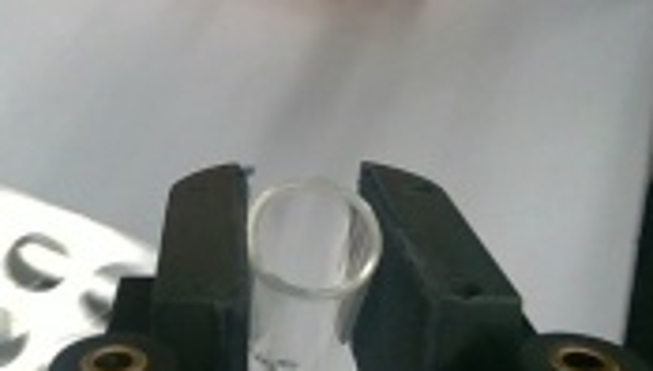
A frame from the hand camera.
For this image, determine the depth of point [69, 76]. [centimetres] about 33.3cm
camera to point [392, 50] distance pls
[centimetres] about 37.3cm
From where the camera sits, does point [227, 264] lie nearer than point [106, 260]? Yes or no? yes
25cm — is point [485, 140] closer than that to the camera? Yes or no? no
